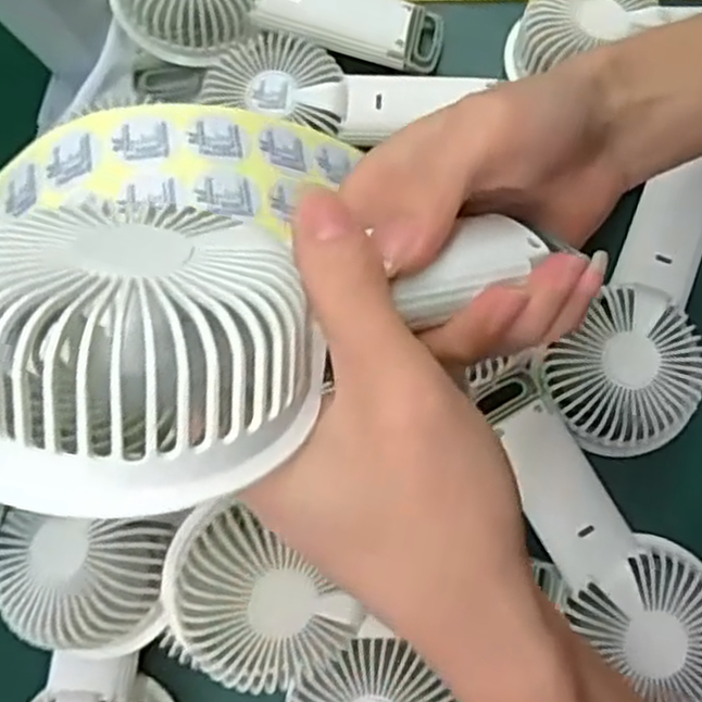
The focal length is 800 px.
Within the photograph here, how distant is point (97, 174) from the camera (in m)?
0.276

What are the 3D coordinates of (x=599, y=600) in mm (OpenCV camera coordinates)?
(119, 117, 380)

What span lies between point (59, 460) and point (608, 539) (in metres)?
0.292

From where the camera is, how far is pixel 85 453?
0.172m

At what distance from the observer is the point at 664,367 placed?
0.386m

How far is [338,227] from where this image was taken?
20.6 cm

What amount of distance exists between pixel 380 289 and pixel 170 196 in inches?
4.08

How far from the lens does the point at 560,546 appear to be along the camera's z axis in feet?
1.290

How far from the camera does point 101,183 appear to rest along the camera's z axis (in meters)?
0.274

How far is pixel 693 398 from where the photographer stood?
38.9 centimetres

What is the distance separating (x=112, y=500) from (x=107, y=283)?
0.046 meters

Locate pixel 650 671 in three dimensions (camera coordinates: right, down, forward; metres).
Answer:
(0.138, 0.145, 0.367)

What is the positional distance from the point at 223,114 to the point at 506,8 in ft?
0.818

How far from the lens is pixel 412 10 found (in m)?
0.439

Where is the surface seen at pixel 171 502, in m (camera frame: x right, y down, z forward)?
(-0.037, 0.031, 0.178)

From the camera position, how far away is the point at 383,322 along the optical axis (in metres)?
0.198

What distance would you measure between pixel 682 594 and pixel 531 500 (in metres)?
0.083

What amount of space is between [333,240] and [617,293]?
0.242 meters
